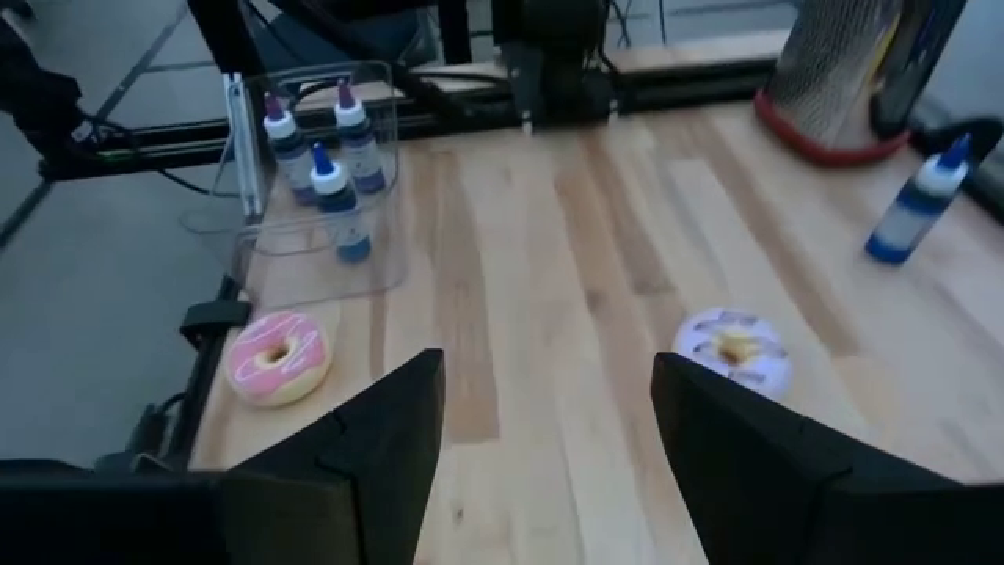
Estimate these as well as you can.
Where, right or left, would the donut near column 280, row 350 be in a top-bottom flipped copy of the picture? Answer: Left
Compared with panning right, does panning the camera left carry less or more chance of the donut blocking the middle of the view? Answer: More
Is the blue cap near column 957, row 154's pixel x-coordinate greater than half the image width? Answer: Yes
